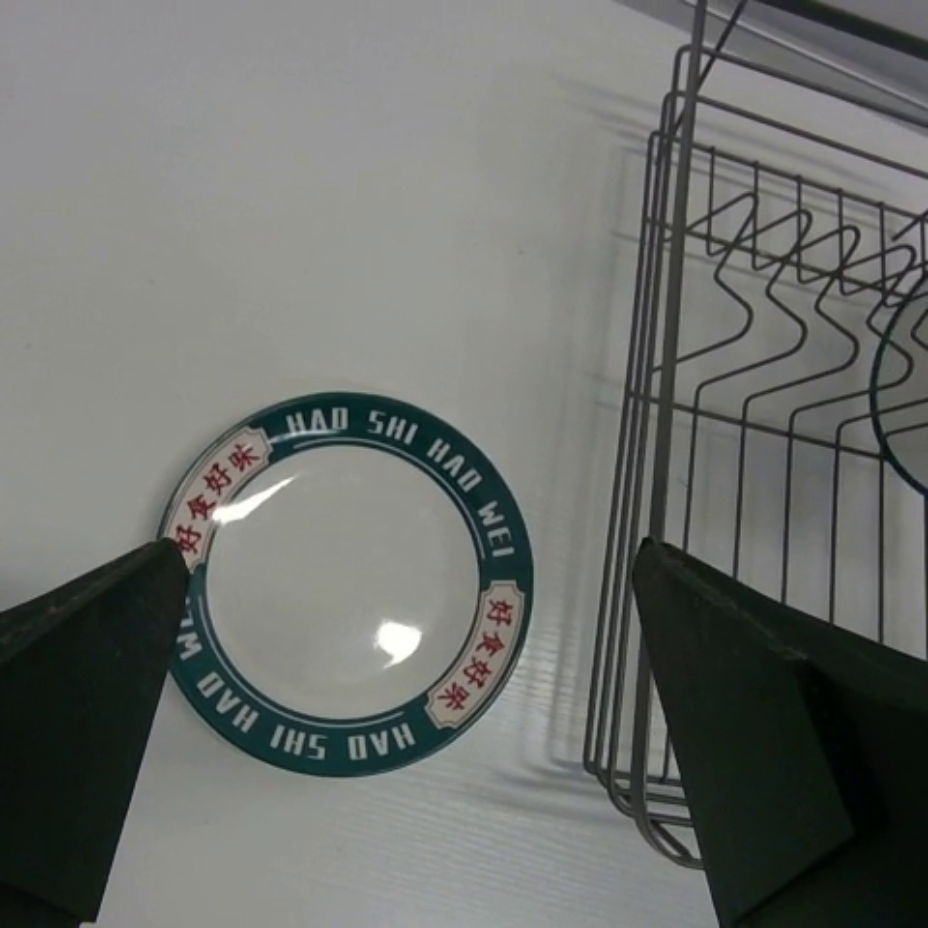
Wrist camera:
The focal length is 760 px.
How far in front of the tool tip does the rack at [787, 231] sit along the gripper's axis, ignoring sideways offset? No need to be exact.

34 centimeters

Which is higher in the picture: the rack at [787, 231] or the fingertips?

the rack at [787, 231]

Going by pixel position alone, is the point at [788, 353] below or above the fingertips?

above

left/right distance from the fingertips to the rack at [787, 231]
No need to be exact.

23 centimeters right

